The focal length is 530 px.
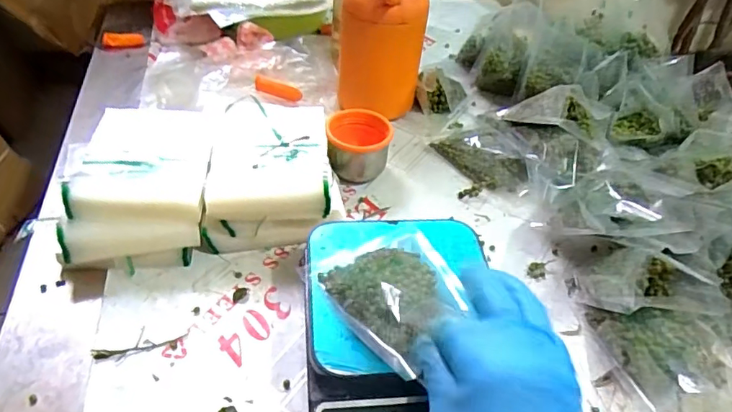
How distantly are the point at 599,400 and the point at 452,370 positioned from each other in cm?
18.0

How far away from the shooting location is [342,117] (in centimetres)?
58.1

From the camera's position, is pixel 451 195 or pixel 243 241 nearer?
pixel 243 241

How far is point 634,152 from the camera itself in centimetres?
57.7

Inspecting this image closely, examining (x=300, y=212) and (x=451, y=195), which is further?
(x=451, y=195)

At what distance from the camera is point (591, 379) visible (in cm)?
42.5

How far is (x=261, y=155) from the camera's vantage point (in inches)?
20.17

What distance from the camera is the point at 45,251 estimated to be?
1.513 ft

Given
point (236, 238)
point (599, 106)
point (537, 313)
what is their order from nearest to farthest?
point (537, 313), point (236, 238), point (599, 106)

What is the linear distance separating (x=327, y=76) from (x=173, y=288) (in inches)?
14.56

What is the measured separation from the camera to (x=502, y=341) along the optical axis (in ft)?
0.96

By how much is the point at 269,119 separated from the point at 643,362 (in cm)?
39.6

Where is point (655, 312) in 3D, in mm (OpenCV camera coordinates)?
(234, 86, 429)

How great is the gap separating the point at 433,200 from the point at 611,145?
0.20m

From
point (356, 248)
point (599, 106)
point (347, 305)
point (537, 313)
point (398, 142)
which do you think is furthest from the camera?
point (398, 142)

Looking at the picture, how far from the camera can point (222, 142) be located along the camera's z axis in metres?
0.53

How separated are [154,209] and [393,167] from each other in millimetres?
257

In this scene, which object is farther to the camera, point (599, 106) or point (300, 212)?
point (599, 106)

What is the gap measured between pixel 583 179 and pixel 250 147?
0.34 metres

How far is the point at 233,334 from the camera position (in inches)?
17.00

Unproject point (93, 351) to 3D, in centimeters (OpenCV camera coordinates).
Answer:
(-20.8, 11.1, 40.6)

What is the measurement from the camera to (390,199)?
1.854ft

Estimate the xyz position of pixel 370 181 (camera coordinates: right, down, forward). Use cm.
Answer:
(0.5, -2.7, 57.8)
